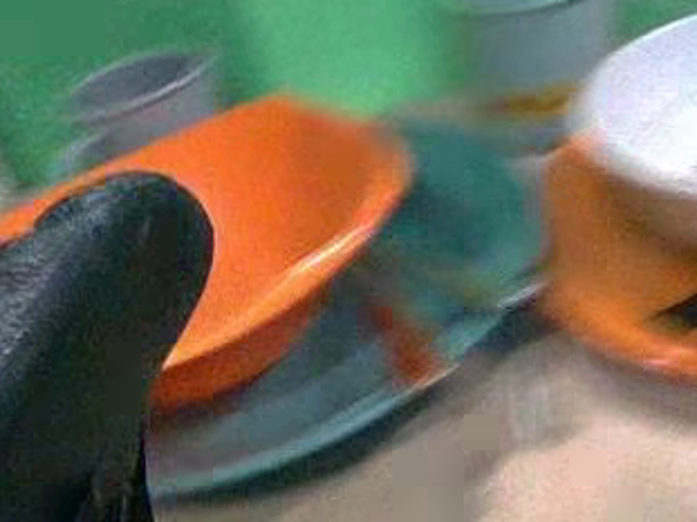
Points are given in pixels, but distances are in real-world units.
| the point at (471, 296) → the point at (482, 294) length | 4 mm. |
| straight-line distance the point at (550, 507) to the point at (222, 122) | 242 mm. |
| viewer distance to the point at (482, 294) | 302 mm. |
